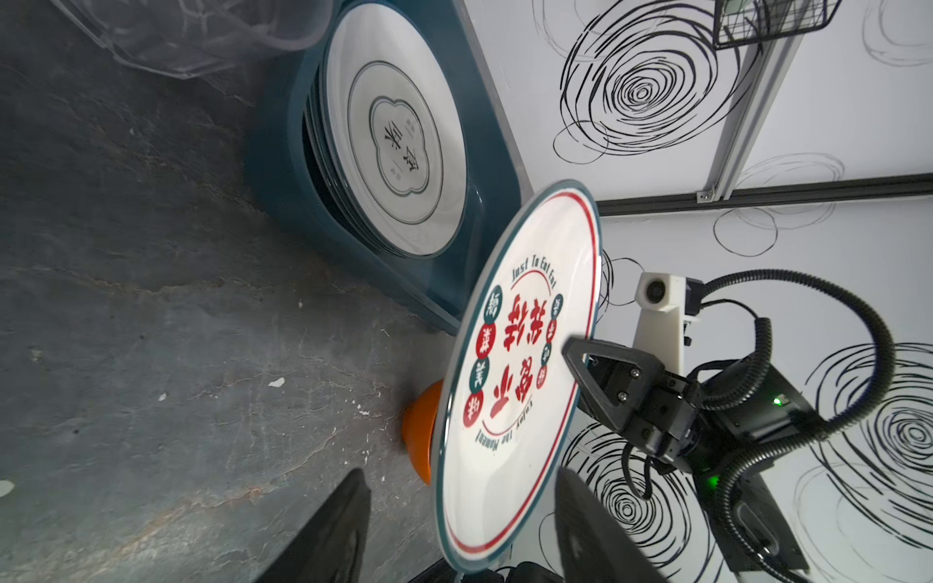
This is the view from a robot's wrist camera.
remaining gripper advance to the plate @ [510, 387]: 9.3cm
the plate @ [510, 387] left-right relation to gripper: right
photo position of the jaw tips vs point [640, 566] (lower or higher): higher
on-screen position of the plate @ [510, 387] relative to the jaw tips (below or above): above
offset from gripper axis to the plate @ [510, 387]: right 3.1cm and down 4.8cm
